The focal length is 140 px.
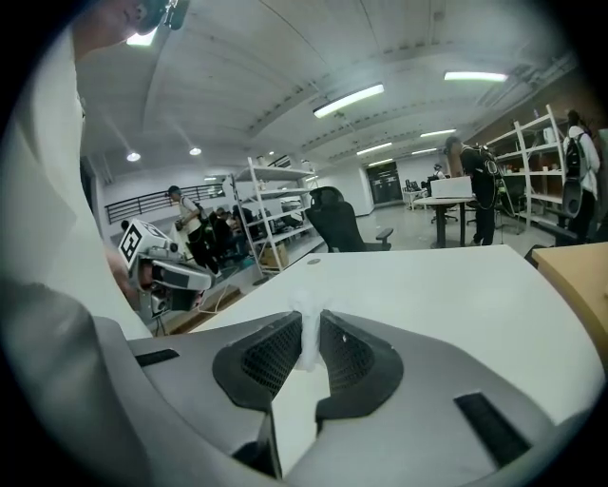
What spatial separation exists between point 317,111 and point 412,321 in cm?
281.3

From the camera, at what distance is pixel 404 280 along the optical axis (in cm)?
30.8

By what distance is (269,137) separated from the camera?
2903 mm

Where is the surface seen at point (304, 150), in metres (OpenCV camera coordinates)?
(-0.176, -2.750, 3.903)

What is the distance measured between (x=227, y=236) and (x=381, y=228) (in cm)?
392.0

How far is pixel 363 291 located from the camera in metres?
0.319

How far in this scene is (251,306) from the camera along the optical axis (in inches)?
14.50

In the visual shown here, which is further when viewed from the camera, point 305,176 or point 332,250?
point 305,176

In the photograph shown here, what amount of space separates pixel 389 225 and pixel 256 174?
139.87 inches

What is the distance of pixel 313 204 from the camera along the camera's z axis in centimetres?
106.6

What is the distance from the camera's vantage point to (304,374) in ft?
0.537

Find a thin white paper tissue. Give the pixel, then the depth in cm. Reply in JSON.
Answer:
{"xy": [304, 351], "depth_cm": 9.9}

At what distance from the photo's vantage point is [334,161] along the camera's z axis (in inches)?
203.73

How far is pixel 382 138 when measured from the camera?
12.905 feet

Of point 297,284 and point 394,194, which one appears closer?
point 297,284

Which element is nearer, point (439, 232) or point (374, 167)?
point (439, 232)

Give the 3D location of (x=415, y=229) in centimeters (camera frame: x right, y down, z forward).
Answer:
(239.5, -28.1, 284.0)

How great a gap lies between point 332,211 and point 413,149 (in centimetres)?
582.4
